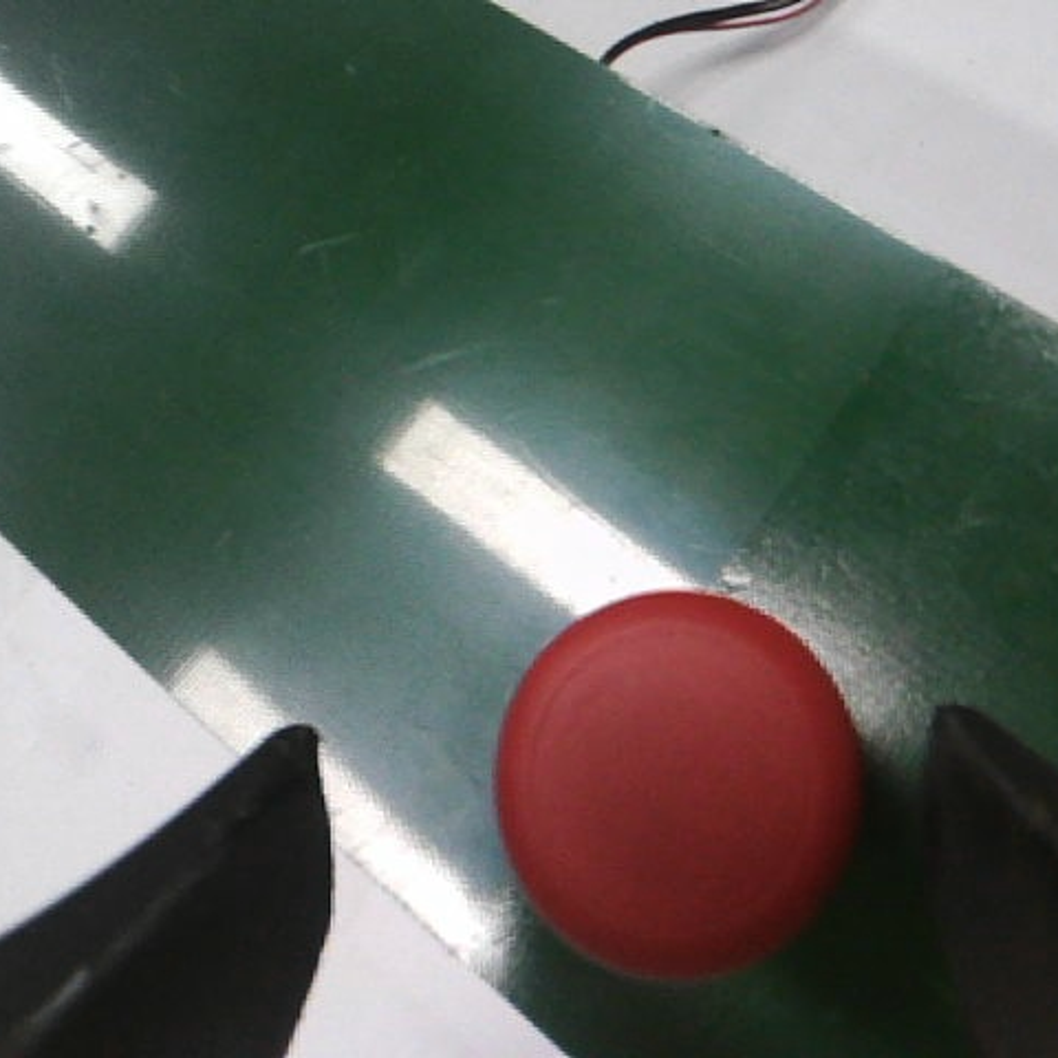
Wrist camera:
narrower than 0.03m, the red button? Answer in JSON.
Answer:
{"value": false}
